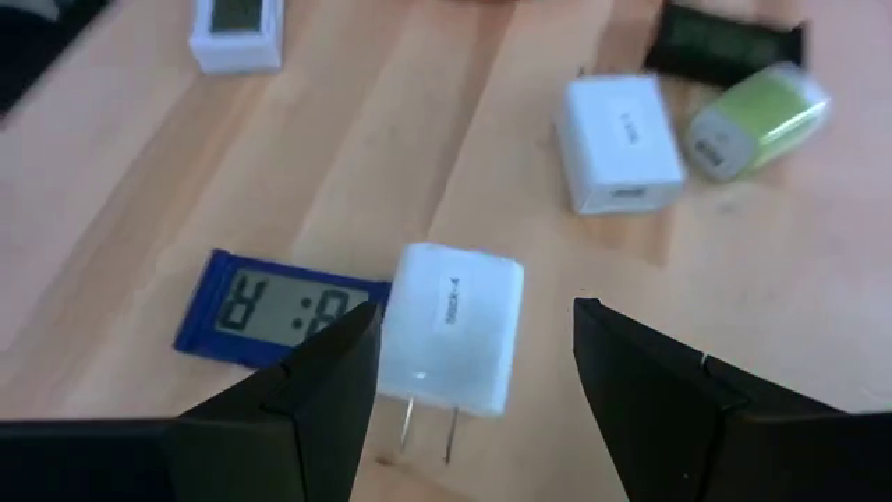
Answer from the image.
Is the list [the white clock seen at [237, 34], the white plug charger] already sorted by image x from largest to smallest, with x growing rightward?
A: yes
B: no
B

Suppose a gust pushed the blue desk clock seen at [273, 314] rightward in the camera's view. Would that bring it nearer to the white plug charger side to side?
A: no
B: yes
B

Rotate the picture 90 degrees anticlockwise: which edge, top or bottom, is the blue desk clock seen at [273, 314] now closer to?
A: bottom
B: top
A

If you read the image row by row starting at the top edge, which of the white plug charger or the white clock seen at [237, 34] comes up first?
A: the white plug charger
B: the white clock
B

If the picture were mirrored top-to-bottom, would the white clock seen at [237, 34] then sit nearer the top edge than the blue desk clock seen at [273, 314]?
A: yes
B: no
B

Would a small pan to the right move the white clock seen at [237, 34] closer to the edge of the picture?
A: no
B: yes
B

